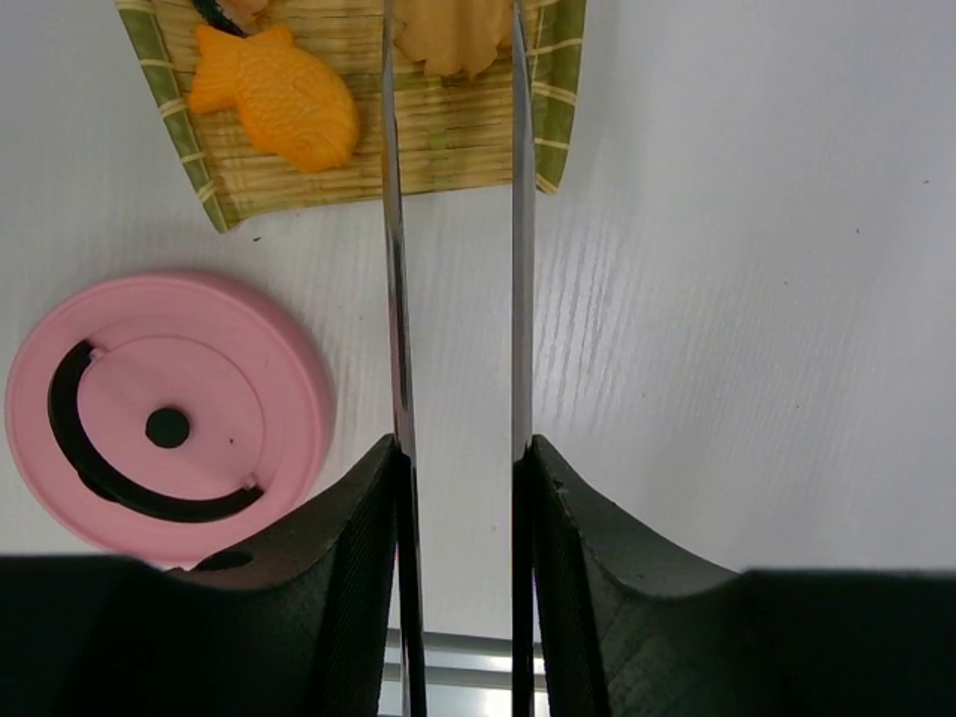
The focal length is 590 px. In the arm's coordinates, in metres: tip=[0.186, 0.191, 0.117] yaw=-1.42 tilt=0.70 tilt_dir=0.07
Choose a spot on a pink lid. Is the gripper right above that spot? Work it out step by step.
Pink lid: pixel (171, 417)
Spot straight below the gripper: (449, 367)
Offset right in the image: about -0.111 m
Offset up in the image: about -0.016 m
Image right, in the arm's axes = (cos(yaw), sin(yaw)) = (cos(-1.42), sin(-1.42)) = (0.150, -0.989)
Image up, in the arm's axes = (-sin(yaw), cos(yaw)) = (0.989, 0.150)
Move = offset right * image right + offset up * image up = -0.111 * (0.150, -0.989) + (-0.016) * (0.989, 0.150) = (-0.032, 0.107) m
New position = tip + move = (0.186, 0.191) + (-0.032, 0.107) = (0.154, 0.298) m
Distance to move = sqrt((-0.032)^2 + 0.107^2) = 0.112 m
Lined up (within 0.02 m)? 0.112 >= 0.02, so no
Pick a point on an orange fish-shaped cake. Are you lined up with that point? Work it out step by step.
Orange fish-shaped cake: pixel (296, 108)
Spot straight below the gripper: (449, 367)
Offset right in the image: about -0.050 m
Offset up in the image: about 0.095 m
Image right, in the arm's axes = (cos(yaw), sin(yaw)) = (cos(-1.42), sin(-1.42)) = (0.150, -0.989)
Image up, in the arm's axes = (-sin(yaw), cos(yaw)) = (0.989, 0.150)
Move = offset right * image right + offset up * image up = -0.050 * (0.150, -0.989) + 0.095 * (0.989, 0.150) = (0.086, 0.064) m
New position = tip + move = (0.186, 0.191) + (0.086, 0.064) = (0.272, 0.255) m
Distance to move = sqrt(0.086^2 + 0.064^2) = 0.107 m
Lined up (within 0.02 m)? 0.107 >= 0.02, so no
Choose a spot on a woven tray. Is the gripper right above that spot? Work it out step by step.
Woven tray: pixel (453, 120)
Spot straight below the gripper: (449, 367)
Offset right in the image: about 0.001 m
Offset up in the image: about 0.096 m
Image right, in the arm's axes = (cos(yaw), sin(yaw)) = (cos(-1.42), sin(-1.42)) = (0.150, -0.989)
Image up, in the arm's axes = (-sin(yaw), cos(yaw)) = (0.989, 0.150)
Move = offset right * image right + offset up * image up = 0.001 * (0.150, -0.989) + 0.096 * (0.989, 0.150) = (0.095, 0.013) m
New position = tip + move = (0.186, 0.191) + (0.095, 0.013) = (0.281, 0.204) m
Distance to move = sqrt(0.095^2 + 0.013^2) = 0.096 m
Lined up (within 0.02 m)? 0.096 >= 0.02, so no
